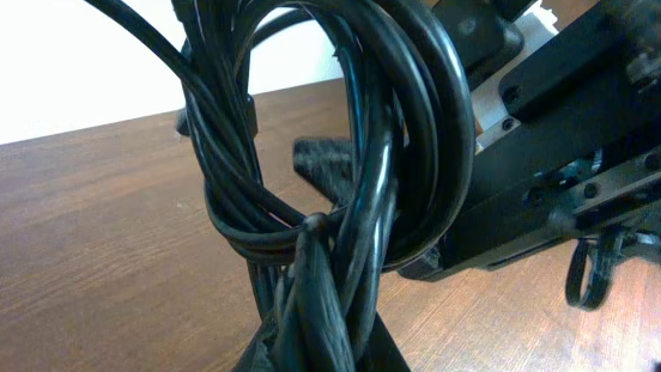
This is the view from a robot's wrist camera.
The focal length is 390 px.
What's the depth of point [8, 349] in this frame? No need to be exact.
Depth: 0.31 metres.
Find which of point [94, 134] and point [484, 17] lies farther from the camera.
Point [94, 134] is the farther one.
What distance is point [319, 93] from the camera at? No need to be exact.
About 0.83 metres.
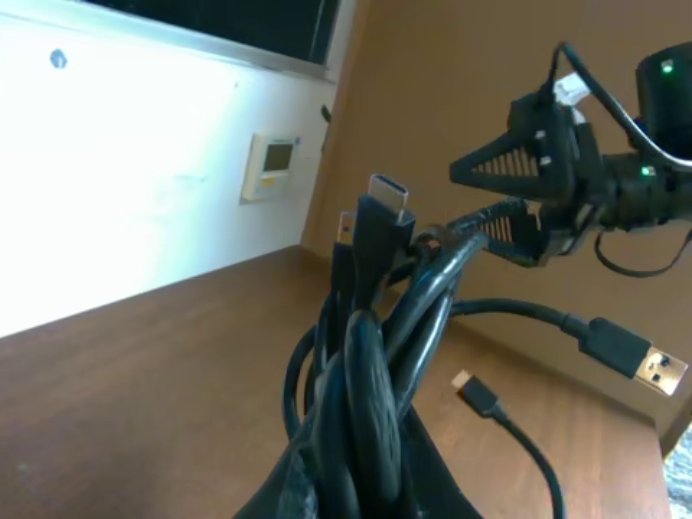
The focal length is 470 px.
What's the depth of point [640, 118] in this frame? No need to be exact.
Depth: 0.35 metres.
Find which of point [353, 395] and point [263, 440] lies farther from the camera.
Point [263, 440] is the farther one.
What distance is point [58, 329] from the camera at? No need to be exact.
About 0.63 metres.
